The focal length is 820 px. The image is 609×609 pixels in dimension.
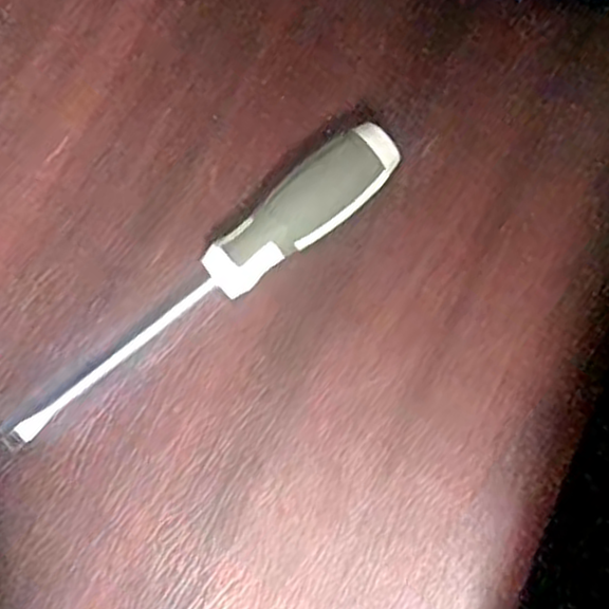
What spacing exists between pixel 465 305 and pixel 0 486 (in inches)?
7.70

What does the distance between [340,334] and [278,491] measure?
6.4 centimetres

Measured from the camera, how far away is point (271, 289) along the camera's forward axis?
0.327m

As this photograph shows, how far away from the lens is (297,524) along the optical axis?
0.319 m

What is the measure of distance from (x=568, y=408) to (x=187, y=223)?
0.170m

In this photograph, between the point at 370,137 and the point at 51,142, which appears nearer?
the point at 370,137

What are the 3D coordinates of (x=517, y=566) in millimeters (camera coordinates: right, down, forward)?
(79, 96, 313)

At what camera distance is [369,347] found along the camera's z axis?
32.6 cm

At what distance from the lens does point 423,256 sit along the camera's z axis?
33.1 cm

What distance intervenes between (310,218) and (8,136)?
141mm

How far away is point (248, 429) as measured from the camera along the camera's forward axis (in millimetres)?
326

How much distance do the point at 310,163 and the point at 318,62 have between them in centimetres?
5.9

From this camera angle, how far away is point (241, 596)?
31.7cm

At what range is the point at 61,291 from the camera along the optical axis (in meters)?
0.339

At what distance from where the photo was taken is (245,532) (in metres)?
0.320

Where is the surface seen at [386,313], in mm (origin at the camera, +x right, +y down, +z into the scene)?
(33, 3, 325)

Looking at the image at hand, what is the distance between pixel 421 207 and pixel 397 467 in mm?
104

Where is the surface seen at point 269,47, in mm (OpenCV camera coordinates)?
(-16, -113, 350)

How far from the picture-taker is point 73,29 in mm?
354
